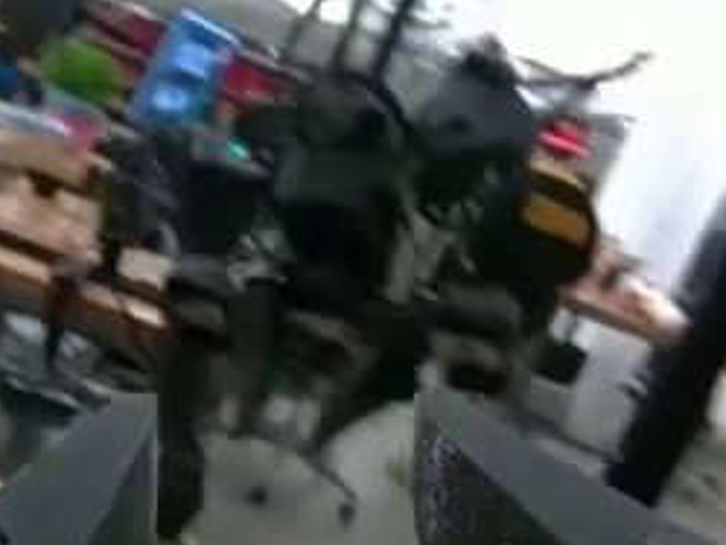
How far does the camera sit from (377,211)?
0.47 metres

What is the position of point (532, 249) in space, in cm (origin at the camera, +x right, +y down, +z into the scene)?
(8.1, -1.2, 48.7)

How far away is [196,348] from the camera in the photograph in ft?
1.71

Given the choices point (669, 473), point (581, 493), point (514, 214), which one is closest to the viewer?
point (581, 493)

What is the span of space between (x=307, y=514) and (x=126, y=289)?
169.5 cm

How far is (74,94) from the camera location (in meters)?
2.41

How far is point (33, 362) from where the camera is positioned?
114.73 inches

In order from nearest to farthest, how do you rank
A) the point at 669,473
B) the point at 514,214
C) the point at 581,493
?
the point at 581,493 < the point at 514,214 < the point at 669,473

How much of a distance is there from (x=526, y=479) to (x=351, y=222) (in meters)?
0.39

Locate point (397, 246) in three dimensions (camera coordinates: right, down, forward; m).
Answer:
(0.016, -0.013, 0.488)

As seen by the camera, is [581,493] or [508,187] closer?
[581,493]

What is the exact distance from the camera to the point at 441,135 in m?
0.50

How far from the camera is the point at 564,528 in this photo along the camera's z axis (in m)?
0.08

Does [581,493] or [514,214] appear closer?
[581,493]

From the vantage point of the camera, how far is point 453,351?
47.8 cm

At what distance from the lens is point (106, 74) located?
2509 mm

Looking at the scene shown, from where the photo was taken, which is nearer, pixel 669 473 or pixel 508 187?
pixel 508 187

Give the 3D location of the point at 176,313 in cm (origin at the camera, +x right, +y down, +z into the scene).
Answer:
(-10.3, 2.2, 50.9)

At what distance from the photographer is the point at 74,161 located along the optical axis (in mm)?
2192

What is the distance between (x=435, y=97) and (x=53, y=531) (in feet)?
1.49

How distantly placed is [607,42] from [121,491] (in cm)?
547.1

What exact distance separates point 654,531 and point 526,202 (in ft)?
1.38

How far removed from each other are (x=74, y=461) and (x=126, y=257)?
2.00 metres
